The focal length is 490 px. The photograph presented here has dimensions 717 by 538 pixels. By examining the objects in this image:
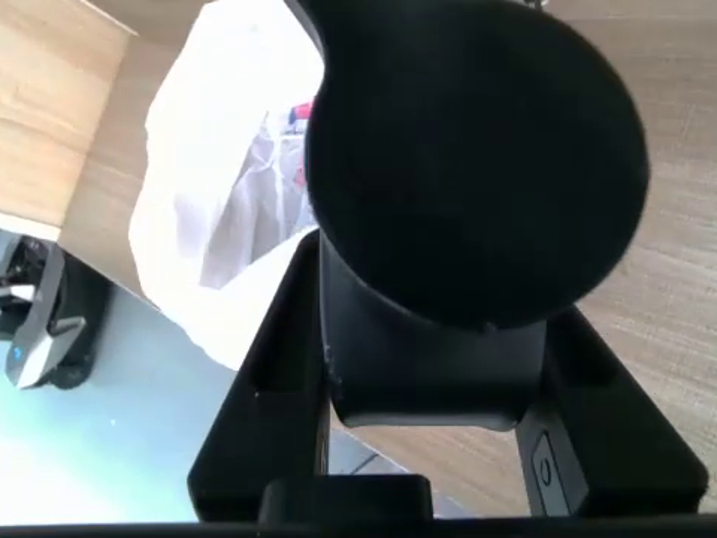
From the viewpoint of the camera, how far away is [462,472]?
1.097 ft

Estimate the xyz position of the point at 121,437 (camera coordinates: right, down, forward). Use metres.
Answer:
(-0.797, 0.567, 1.643)

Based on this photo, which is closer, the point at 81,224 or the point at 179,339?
the point at 81,224

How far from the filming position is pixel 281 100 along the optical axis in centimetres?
48.3

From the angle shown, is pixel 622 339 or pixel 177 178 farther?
pixel 177 178

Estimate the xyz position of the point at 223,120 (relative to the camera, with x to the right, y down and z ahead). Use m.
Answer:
(-0.137, -0.151, 0.494)

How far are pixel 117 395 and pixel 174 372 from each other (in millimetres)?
308

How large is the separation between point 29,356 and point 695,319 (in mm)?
1931

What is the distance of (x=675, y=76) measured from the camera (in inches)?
12.31

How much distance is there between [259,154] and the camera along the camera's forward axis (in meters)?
0.506

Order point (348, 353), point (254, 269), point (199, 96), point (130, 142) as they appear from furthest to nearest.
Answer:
point (130, 142) > point (199, 96) > point (254, 269) > point (348, 353)

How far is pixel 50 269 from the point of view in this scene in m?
1.709

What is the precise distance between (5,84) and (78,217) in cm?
18.9

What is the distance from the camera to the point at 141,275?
459 millimetres

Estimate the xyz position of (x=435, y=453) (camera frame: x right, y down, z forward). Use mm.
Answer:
(55, 132, 347)

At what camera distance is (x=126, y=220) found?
0.638 m

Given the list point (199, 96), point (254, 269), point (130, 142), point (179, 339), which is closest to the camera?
point (254, 269)

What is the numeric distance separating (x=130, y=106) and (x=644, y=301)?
69.3cm

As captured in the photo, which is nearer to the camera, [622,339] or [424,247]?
[424,247]

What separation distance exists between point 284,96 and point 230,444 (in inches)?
17.76

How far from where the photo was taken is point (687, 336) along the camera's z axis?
279mm

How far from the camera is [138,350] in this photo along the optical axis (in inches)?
66.98

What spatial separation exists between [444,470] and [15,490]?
2.281 metres
